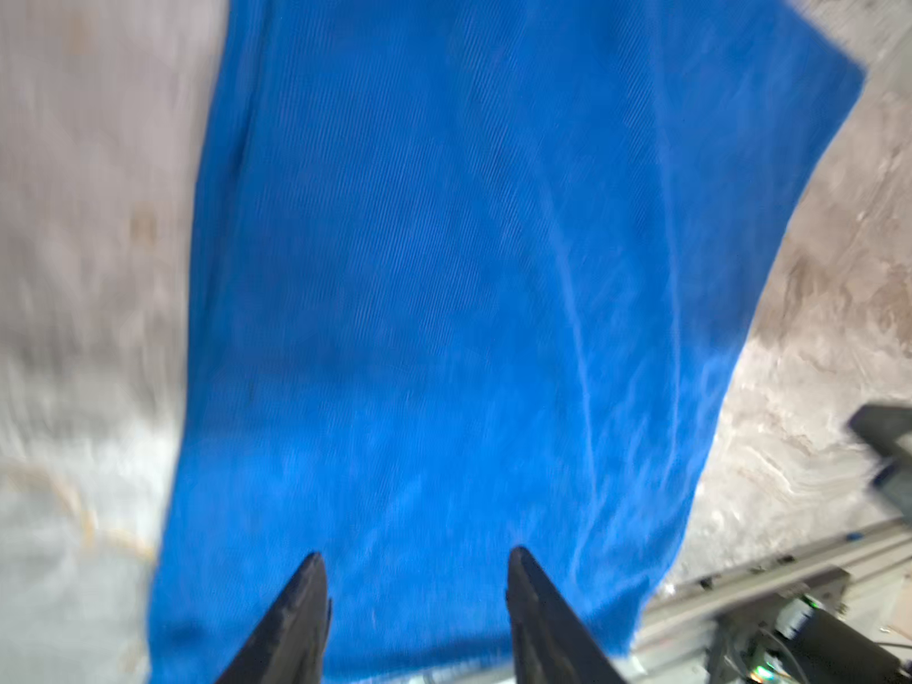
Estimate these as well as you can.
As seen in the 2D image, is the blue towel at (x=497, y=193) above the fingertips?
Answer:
Yep.
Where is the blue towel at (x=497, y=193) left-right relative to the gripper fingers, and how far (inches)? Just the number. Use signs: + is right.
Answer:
1.2
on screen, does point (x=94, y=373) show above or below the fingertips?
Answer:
Above.
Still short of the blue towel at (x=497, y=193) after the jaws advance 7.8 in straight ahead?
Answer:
Nope.
